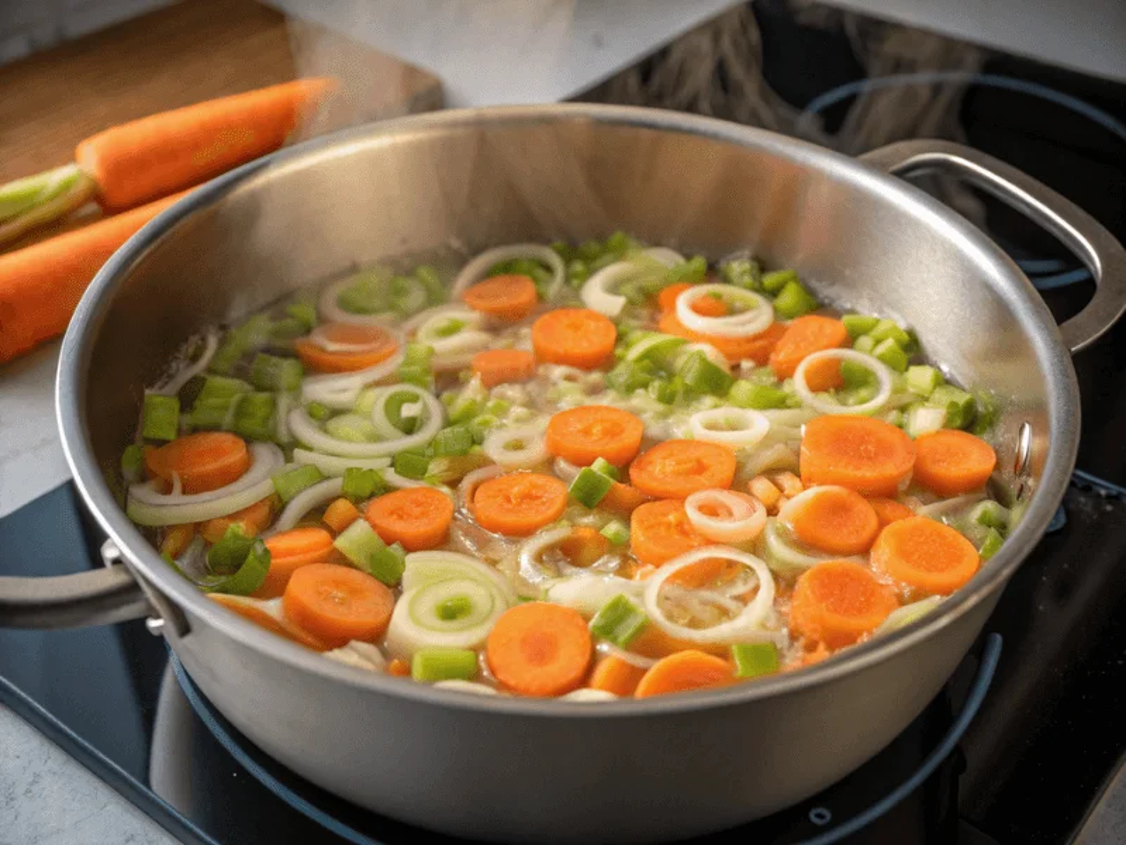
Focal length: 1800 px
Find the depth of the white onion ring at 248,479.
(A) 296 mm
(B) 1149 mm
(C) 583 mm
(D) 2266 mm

(C) 583 mm

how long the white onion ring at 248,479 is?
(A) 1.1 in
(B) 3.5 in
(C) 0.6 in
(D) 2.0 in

(D) 2.0 in

